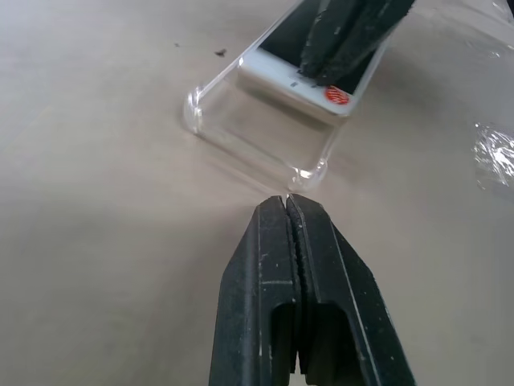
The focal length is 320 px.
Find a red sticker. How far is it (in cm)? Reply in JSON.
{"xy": [338, 96], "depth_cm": 13.5}
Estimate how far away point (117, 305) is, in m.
0.083
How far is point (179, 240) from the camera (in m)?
0.097
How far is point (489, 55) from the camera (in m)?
0.252
